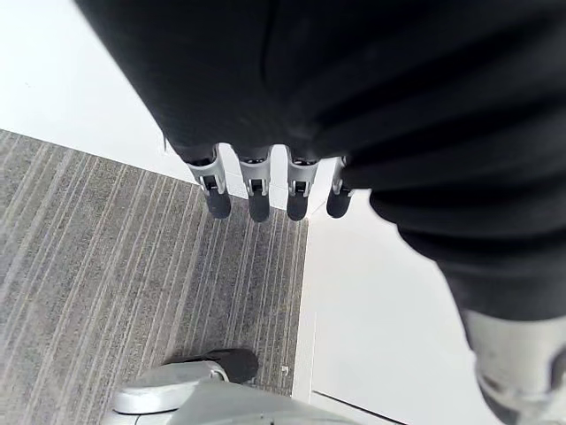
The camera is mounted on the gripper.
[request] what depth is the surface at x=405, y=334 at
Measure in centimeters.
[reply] approx. 33.3 cm
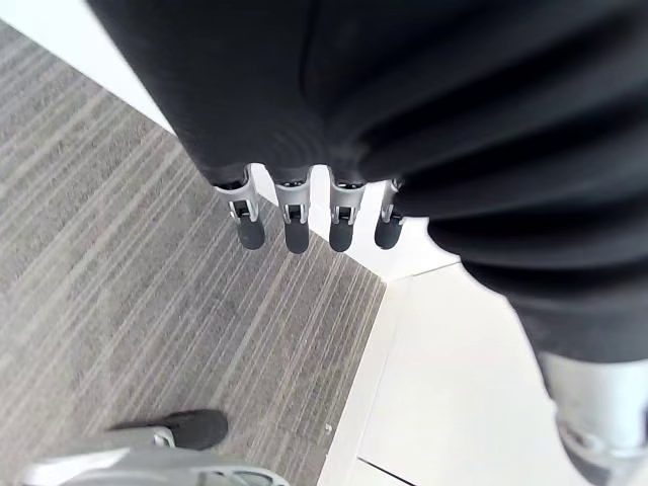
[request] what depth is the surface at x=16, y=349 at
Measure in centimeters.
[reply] approx. 47.2 cm
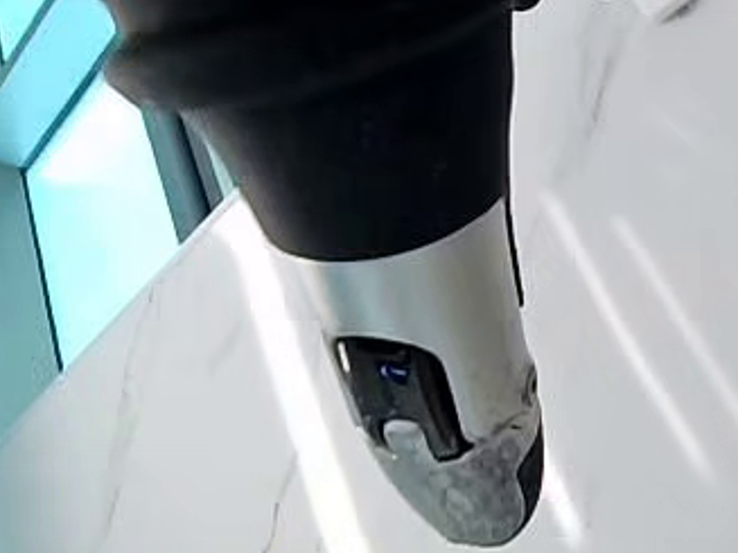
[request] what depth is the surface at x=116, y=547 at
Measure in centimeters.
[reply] approx. 129.3 cm
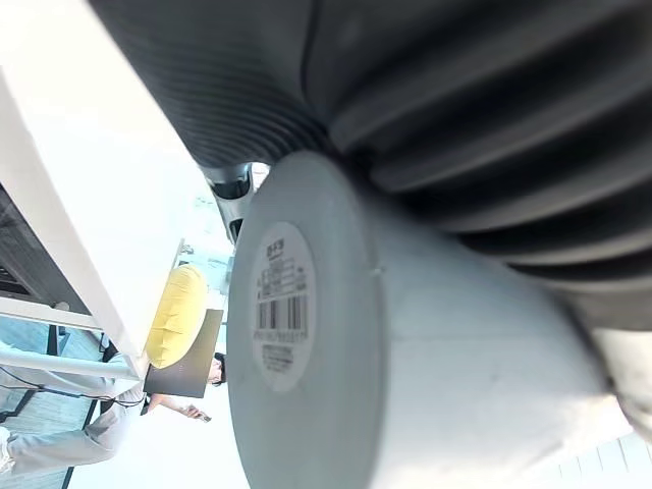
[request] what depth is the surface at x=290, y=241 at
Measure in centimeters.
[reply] approx. 7.7 cm
